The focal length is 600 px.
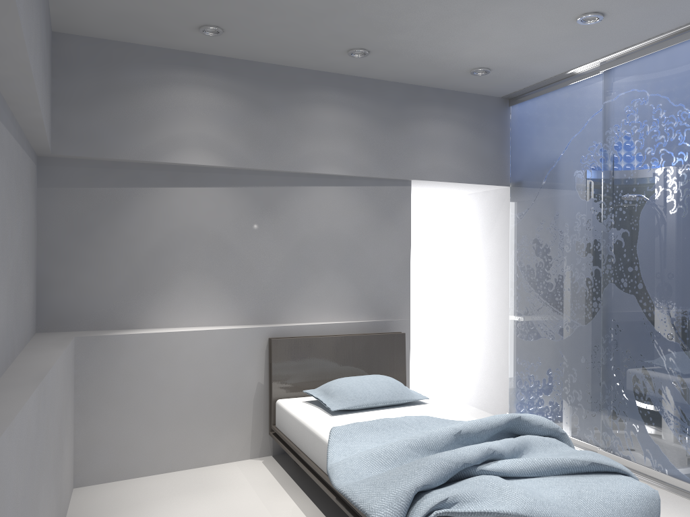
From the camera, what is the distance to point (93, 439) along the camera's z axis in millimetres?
3592

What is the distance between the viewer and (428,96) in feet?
15.6

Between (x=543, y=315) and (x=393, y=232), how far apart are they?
1.34 m

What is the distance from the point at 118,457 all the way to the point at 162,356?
2.15ft

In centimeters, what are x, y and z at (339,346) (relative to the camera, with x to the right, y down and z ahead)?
(-4, 63, 426)

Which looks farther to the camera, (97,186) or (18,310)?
(97,186)

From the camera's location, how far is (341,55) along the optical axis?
13.3 ft

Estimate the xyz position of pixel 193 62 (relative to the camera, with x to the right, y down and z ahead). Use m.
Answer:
(-1.01, -1.31, 3.99)

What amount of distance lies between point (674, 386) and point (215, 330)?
2878 millimetres

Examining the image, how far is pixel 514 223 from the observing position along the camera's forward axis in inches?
197

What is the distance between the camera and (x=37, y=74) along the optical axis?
2305 millimetres

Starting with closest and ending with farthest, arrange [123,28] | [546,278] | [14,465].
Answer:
[14,465] → [123,28] → [546,278]

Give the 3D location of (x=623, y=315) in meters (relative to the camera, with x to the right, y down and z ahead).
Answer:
(1.84, 0.38, 3.94)

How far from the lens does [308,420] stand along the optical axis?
3500 millimetres

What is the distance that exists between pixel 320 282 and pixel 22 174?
2124mm

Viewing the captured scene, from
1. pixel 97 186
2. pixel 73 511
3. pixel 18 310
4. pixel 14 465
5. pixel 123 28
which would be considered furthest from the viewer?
pixel 97 186

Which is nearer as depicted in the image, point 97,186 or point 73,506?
point 73,506

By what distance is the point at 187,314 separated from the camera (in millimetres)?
4067

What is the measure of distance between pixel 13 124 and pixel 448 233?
4204 mm

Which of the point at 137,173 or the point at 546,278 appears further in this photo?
the point at 546,278

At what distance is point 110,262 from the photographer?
3.88 meters

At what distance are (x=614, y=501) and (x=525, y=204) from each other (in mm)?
2912

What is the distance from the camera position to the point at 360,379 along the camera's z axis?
3923 mm
